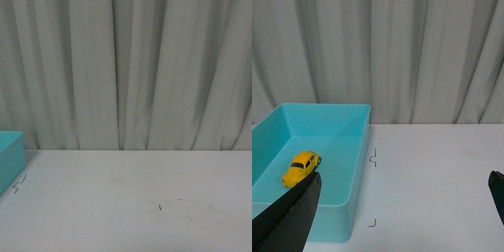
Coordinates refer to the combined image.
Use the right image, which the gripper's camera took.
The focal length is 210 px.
Q1. which way to nudge the arm for the yellow beetle toy near (300, 168), left or right
A1. Left

Q2. How far away from the viewer does the yellow beetle toy near (300, 168) sit? A rough figure will do.
A2. 0.41 m

